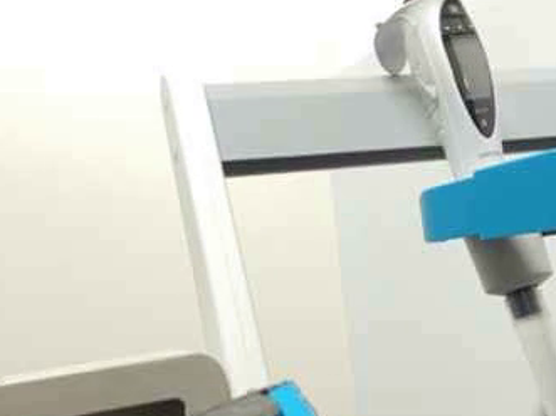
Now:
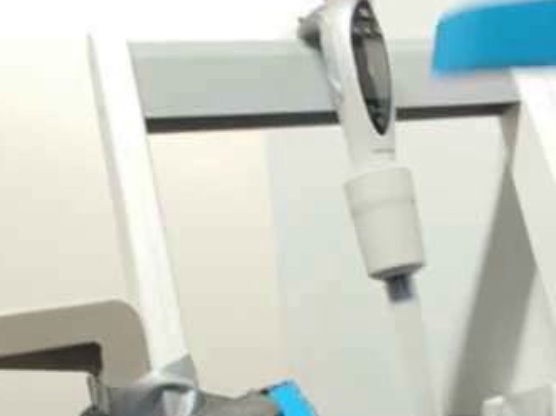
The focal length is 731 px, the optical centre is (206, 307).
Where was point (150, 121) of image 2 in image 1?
[228, 164]
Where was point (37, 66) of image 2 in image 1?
[94, 103]
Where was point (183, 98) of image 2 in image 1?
[261, 138]
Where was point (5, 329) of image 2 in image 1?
[86, 387]
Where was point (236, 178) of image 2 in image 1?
[292, 208]
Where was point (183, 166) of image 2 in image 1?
[239, 198]
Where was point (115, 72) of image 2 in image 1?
[190, 115]
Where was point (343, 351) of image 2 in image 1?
[419, 391]
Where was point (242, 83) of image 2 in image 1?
[321, 120]
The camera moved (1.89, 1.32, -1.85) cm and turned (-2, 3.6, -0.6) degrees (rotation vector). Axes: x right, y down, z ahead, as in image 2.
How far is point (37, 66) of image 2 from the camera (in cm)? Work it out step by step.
Same point in image 1: (94, 103)
Lens distortion: small
With the camera's turn undone = (94, 103) rotated by (2, -3.6, 0.6) degrees = (47, 71)
Shift in x = 47 - 37 = 10 px
Pixels from centre = 47 - 206 = -159 px
Depth = (focal length * move right - pixels from centre * move ahead) / shift = (731 * 1.89 - (-159) * (-1.85)) / 10 = (1381.59 - 294.15) / 10 = 1087.44 / 10 = 108.7 cm
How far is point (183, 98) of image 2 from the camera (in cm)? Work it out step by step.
Same point in image 1: (261, 138)
Lens distortion: small
With the camera's turn undone = (261, 138) rotated by (2, -3.6, 0.6) degrees = (217, 112)
Shift in x = 217 - 183 = 34 px
Pixels from centre = 217 - 206 = 11 px
Depth = (focal length * move right - pixels from centre * move ahead) / shift = (731 * 1.89 - 11 * (-1.85)) / 34 = (1381.59 - (-20.35)) / 34 = 1401.94 / 34 = 41.2 cm
